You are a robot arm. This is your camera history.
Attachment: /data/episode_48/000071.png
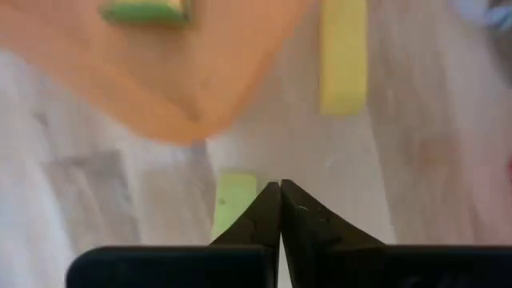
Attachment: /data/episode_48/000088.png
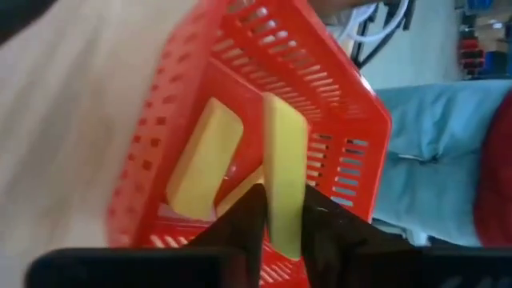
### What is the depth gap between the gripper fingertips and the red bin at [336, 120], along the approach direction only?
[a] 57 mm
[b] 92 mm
[b] 92 mm

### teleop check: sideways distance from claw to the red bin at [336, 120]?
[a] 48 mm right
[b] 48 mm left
[a] 48 mm right

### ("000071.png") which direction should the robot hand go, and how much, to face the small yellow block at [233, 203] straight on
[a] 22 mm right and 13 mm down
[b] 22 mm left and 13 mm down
[b] 22 mm left and 13 mm down

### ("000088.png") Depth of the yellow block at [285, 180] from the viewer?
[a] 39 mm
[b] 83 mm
[b] 83 mm

